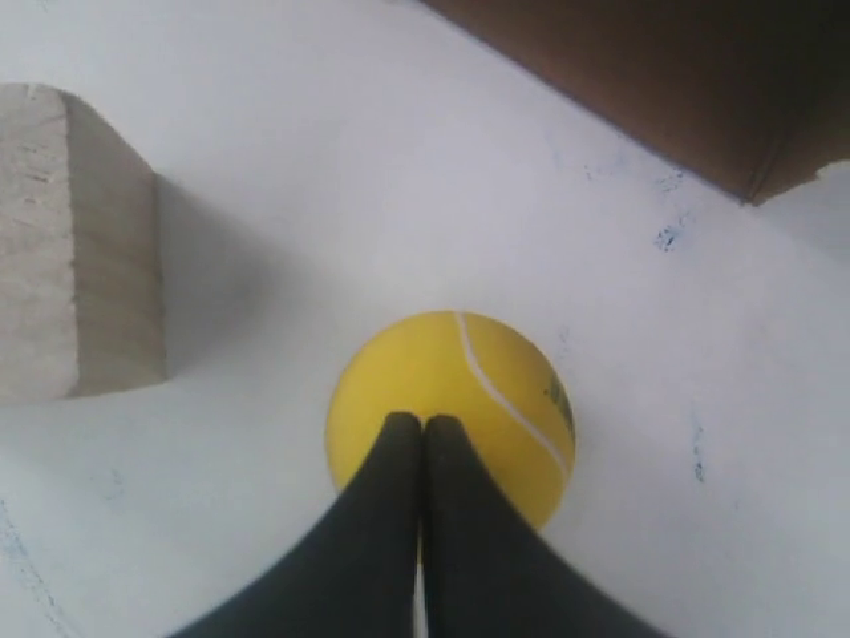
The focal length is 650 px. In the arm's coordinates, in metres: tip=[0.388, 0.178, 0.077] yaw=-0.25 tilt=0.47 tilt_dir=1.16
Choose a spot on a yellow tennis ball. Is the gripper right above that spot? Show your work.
Yellow tennis ball: pixel (465, 366)
Spot straight below the gripper: (396, 427)
Error right in the picture ≈ 0.008 m
Error up in the picture ≈ 0.018 m
Picture right, in the arm's axes = (cos(yaw), sin(yaw)) = (cos(-0.25), sin(-0.25)) = (0.969, -0.247)
Picture up, in the arm's axes = (-sin(yaw), cos(yaw)) = (0.247, 0.969)
Move = error right * picture right + error up * picture up = 0.008 * (0.969, -0.247) + 0.018 * (0.247, 0.969) = (0.012, 0.015) m
New position = tip + move = (0.388, 0.178) + (0.012, 0.015) = (0.400, 0.193) m
Distance to move = sqrt(0.012^2 + 0.015^2) = 0.019 m
Lined up (within 0.02 m)? 0.019 < 0.02, so yes
